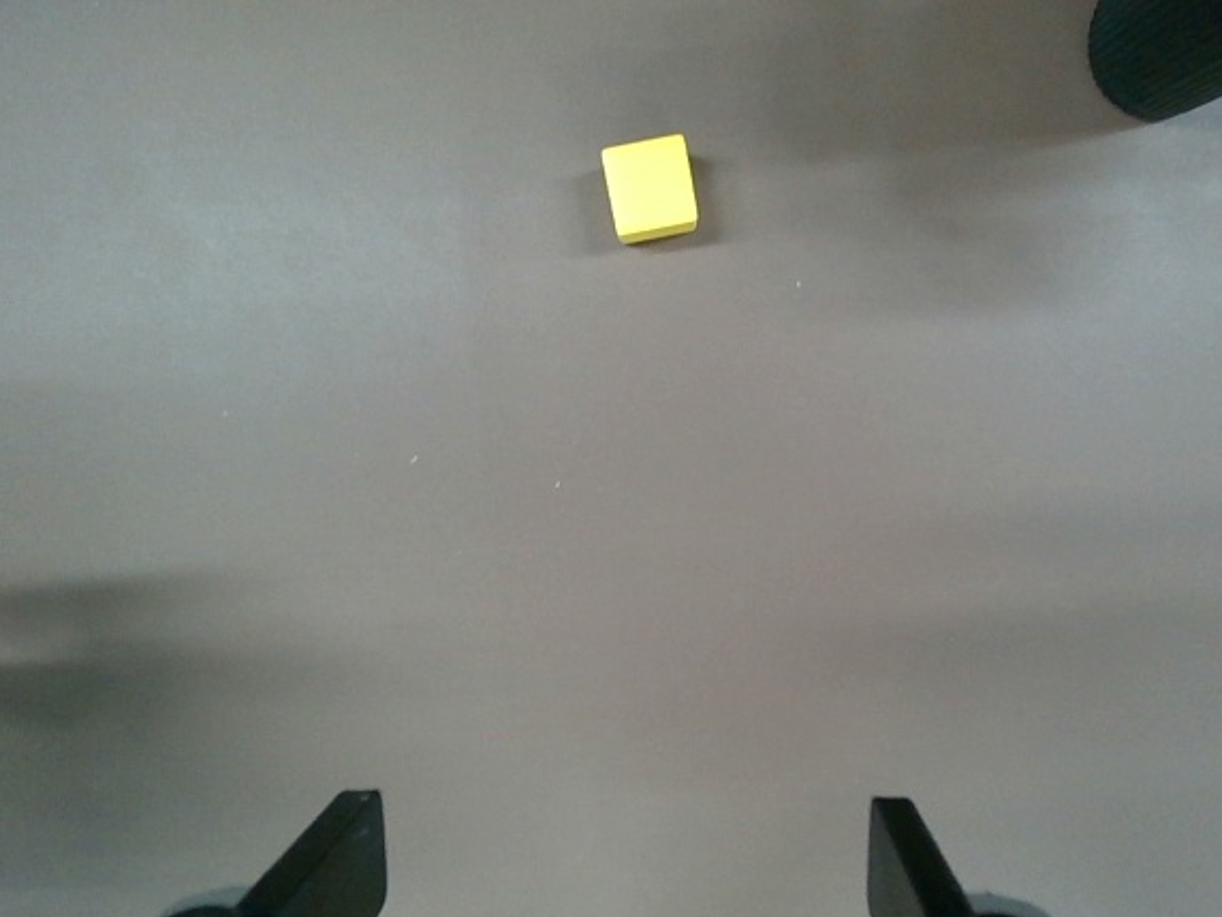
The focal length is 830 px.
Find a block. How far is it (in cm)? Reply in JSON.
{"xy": [652, 191], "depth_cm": 48.6}
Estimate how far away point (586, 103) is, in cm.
52.1
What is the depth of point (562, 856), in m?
0.630
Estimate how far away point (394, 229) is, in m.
0.535
